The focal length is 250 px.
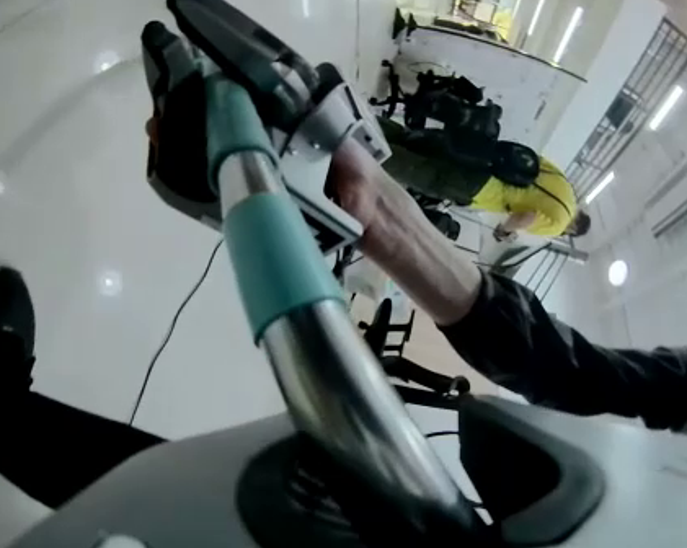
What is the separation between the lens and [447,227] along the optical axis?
2.778m

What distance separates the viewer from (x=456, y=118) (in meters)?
1.658

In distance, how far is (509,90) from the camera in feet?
6.963

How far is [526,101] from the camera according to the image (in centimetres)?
217.2

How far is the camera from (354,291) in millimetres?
2498

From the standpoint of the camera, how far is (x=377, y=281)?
2407 mm

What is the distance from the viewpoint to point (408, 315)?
1.713 meters

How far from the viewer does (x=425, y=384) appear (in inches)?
60.58

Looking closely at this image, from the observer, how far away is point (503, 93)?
2184 millimetres
